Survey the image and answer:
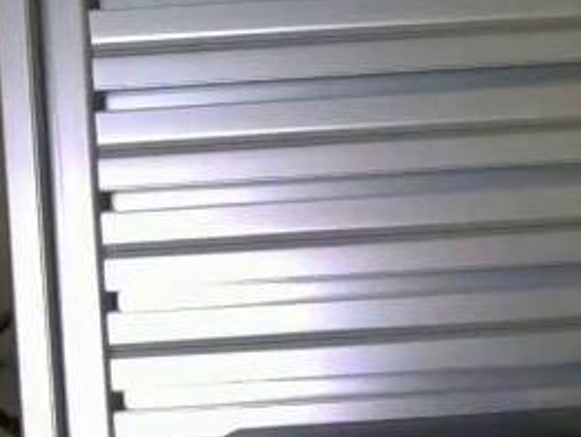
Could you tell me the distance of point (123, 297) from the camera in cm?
35.9

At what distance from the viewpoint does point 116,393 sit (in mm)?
354

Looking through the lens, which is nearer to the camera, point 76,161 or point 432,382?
point 432,382

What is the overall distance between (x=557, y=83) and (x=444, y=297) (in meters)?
0.096

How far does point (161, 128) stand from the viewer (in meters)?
0.364

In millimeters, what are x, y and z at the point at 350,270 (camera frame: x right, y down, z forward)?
(24, 21, 350)

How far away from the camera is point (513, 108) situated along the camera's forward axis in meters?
0.354

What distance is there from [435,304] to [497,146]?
6.8 centimetres

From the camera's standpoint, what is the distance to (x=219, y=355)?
1.148ft

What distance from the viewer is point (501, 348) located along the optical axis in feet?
1.122

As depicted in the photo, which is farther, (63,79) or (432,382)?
(63,79)

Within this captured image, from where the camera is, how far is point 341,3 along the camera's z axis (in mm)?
365

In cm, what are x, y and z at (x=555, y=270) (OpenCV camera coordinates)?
(10.6, 2.1, 34.5)

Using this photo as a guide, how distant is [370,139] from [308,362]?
9.2cm

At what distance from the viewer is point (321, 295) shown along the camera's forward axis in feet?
1.148

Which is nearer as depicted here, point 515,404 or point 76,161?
point 515,404

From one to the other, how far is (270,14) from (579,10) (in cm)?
12.3

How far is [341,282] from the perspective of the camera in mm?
350

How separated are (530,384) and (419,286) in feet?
0.195

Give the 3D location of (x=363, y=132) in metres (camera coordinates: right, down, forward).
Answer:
(0.030, -0.033, 0.357)
